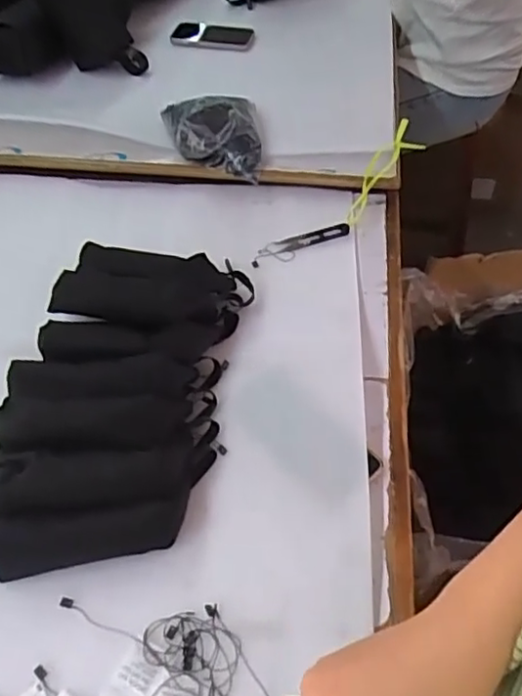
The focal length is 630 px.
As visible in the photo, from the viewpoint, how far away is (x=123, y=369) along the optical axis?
633 mm

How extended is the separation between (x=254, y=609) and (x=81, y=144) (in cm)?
67.4

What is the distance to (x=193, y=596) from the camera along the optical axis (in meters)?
0.567

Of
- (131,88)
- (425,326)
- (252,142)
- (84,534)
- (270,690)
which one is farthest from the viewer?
(425,326)

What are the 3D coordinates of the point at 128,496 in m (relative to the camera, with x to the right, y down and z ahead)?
(-0.118, 0.132, 0.574)

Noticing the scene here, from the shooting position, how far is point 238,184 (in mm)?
918

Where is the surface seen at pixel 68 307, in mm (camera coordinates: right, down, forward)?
(-215, -46, 713)

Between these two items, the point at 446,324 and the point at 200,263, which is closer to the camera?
the point at 200,263

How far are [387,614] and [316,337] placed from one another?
0.315 meters

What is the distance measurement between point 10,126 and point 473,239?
5.310 feet

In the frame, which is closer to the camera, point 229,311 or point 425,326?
point 229,311

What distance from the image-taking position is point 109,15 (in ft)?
3.353

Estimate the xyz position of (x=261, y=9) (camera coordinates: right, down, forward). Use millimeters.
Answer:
(1, -666, 1207)

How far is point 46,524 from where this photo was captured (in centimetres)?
56.8

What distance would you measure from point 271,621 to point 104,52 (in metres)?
0.925

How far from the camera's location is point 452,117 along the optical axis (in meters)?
1.262

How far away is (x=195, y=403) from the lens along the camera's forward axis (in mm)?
671

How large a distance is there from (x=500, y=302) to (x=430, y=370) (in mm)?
197

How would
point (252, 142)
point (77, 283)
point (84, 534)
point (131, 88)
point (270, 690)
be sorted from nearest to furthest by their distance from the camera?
point (270, 690) < point (84, 534) < point (77, 283) < point (252, 142) < point (131, 88)

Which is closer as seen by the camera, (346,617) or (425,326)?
(346,617)

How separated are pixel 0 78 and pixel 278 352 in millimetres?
693

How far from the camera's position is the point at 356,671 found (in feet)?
0.974

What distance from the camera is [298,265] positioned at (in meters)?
0.830
